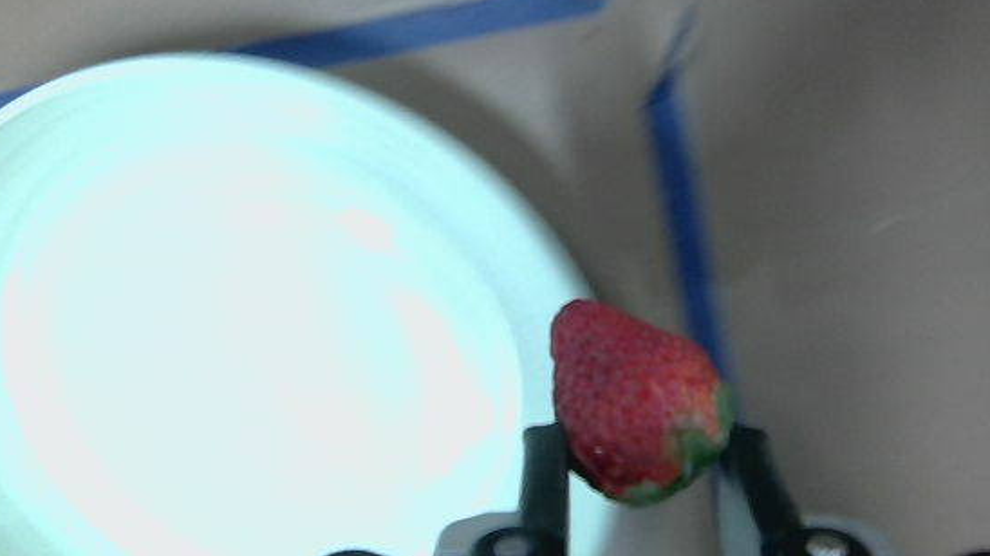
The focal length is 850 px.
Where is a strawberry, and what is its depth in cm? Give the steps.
Pixel: (640, 394)
Opposite edges: (556, 379), (722, 449)
Span in the image = √((722 − 556)² + (449 − 379)²) = 180 px
Real span ≈ 3.2 cm
Distance from the camera = focal length × real span / span in the image = 850 × 3.2 / 180 = 15.1 cm
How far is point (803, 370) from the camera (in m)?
0.243
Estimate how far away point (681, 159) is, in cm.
22.5
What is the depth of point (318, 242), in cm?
23.2
